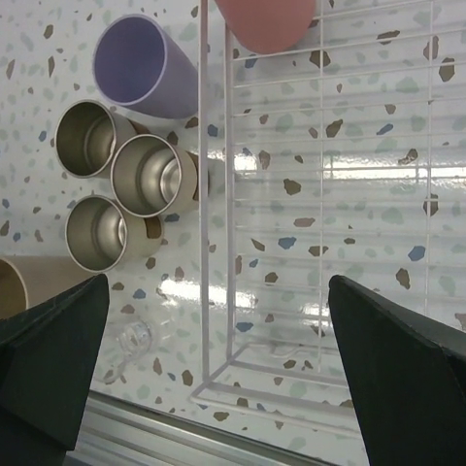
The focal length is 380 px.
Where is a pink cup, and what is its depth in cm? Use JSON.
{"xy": [266, 26], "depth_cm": 30.1}
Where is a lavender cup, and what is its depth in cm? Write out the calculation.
Location: (143, 72)
Edges: (105, 32), (185, 117)
Span in the image = sqrt((185 - 105)**2 + (117 - 32)**2) = 117 px
Physical span ~ 10.8 cm
Distance from the camera = focal length * physical span / span in the image = 380 * 10.8 / 117 = 35.1 cm
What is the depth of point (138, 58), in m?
0.370
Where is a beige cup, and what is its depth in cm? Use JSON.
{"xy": [29, 281], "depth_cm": 36.4}
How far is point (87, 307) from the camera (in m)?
0.126
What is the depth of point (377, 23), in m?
0.351
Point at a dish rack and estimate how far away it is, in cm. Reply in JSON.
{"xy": [374, 136], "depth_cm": 35.6}
